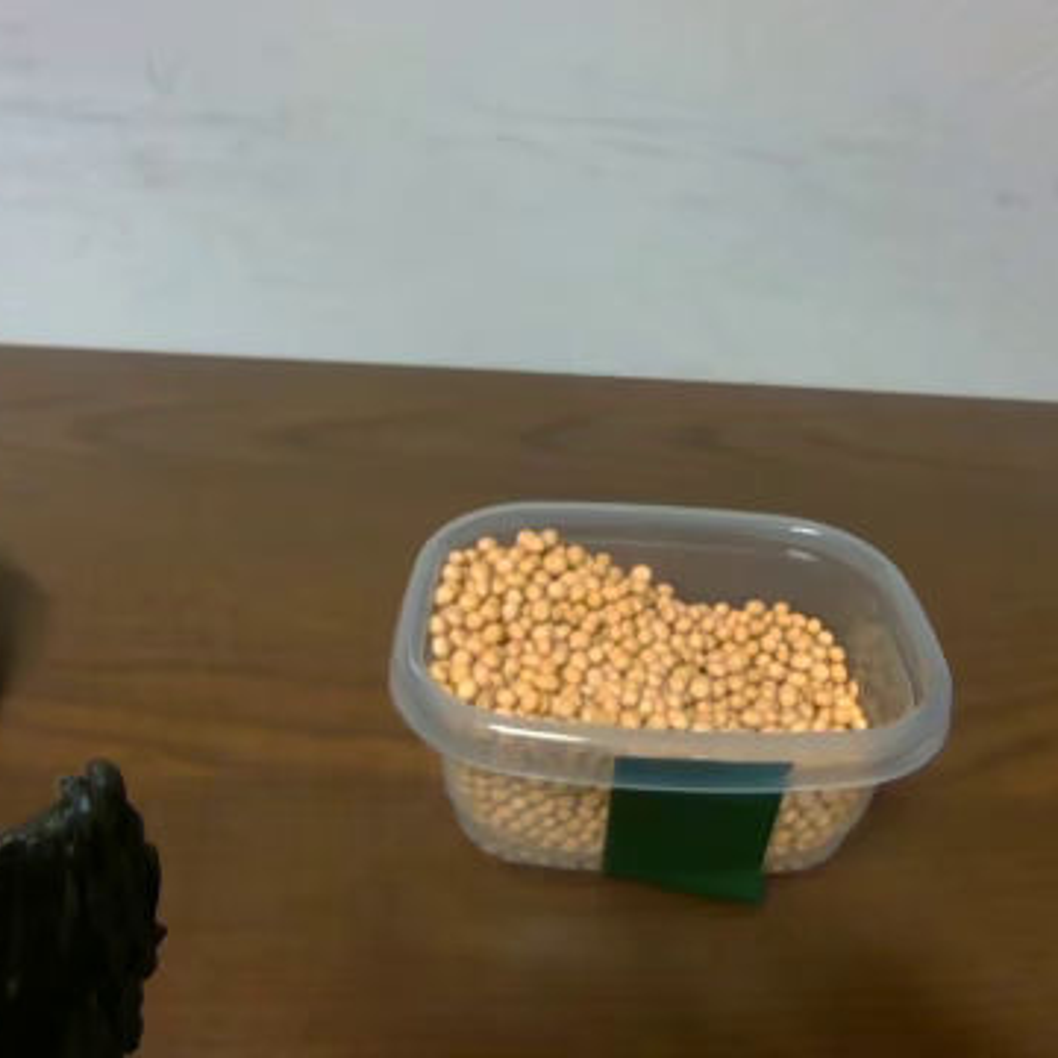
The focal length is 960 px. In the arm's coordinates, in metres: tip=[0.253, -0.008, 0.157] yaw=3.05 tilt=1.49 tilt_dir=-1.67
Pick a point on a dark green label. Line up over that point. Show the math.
Dark green label: at (700, 830)
Going straight down, the gripper lands: below the image
Offset right in the image ≈ 0.035 m
Offset up in the image ≈ 0.127 m
Image right, in the arm's axes = (cos(yaw), sin(yaw)) = (cos(3.05), sin(3.05)) = (-0.996, 0.091)
Image up, in the arm's axes = (-sin(yaw), cos(yaw)) = (-0.091, -0.996)
Move = offset right × image right + offset up × image up = 0.035 × (-0.996, 0.091) + 0.127 × (-0.091, -0.996) = (-0.046, -0.123) m
Goal = tip + move = (0.253, -0.008) + (-0.046, -0.123) = (0.207, -0.131) m
Length of the move = √((-0.046)² + (-0.123)²) = 0.131 m
Lined up before the move (within 0.02 m)? 0.131 ≥ 0.02, so no
